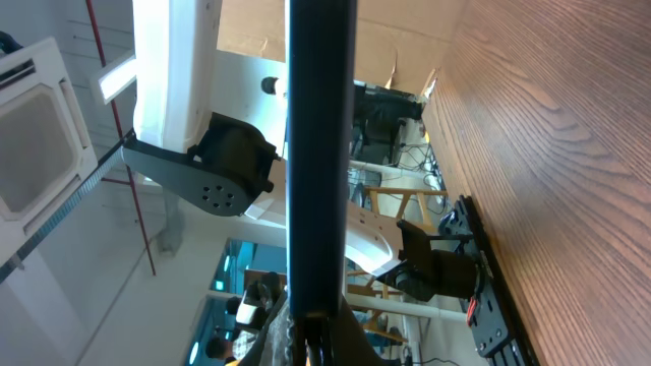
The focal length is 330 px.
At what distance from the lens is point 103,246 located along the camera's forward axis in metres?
3.799

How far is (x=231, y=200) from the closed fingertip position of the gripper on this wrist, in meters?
0.247

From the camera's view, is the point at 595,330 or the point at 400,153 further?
the point at 400,153

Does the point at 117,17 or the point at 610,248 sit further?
the point at 117,17

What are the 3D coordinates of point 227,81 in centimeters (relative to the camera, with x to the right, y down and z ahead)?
(-114.2, -119.7, 395.7)

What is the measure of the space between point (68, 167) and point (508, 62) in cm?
297.4

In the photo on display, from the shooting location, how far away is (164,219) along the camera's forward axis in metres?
4.708

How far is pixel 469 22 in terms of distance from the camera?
2.223 ft

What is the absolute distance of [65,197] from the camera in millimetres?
2515

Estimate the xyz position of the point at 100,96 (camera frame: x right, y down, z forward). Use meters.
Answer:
(-1.730, -0.665, 2.547)

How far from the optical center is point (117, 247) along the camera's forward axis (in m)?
4.079

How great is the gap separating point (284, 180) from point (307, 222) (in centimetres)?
30.5

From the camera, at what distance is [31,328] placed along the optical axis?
2831 mm

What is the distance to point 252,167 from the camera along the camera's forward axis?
0.350 metres

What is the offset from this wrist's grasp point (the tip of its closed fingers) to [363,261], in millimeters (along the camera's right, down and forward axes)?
(52, 67, 323)

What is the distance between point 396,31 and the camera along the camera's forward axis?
0.745 metres

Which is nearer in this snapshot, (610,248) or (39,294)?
(610,248)

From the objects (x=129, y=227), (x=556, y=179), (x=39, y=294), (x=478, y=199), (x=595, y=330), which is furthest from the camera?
(x=129, y=227)

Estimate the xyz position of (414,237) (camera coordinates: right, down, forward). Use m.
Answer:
(0.127, 0.077, 0.457)

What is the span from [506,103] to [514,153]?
0.090 meters

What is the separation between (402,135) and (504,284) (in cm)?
327.6

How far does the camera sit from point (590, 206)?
323mm

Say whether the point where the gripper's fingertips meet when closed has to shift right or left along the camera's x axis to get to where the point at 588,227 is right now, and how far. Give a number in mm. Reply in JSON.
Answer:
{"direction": "right", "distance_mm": 262}

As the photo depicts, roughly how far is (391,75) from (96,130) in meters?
3.639

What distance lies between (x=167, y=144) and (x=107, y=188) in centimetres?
409.8

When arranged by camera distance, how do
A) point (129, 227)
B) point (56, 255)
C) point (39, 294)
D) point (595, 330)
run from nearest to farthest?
1. point (595, 330)
2. point (39, 294)
3. point (56, 255)
4. point (129, 227)

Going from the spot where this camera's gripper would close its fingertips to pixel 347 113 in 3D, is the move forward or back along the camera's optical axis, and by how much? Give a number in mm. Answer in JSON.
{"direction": "back", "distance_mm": 33}
